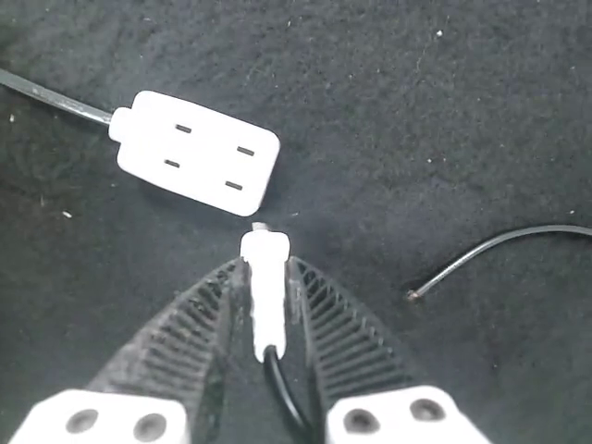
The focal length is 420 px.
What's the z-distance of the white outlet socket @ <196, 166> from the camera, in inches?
Roughly 5.5 inches from the viewpoint.
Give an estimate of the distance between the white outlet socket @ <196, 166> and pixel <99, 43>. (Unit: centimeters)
Estimated: 5.9 centimeters.
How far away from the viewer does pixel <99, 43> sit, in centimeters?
I'd say 15.0 centimeters.
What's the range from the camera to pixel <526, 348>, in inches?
Estimated at 6.6 inches.
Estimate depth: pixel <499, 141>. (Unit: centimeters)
It's roughly 15.7 centimeters from the lens.
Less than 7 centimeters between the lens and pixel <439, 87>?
No.
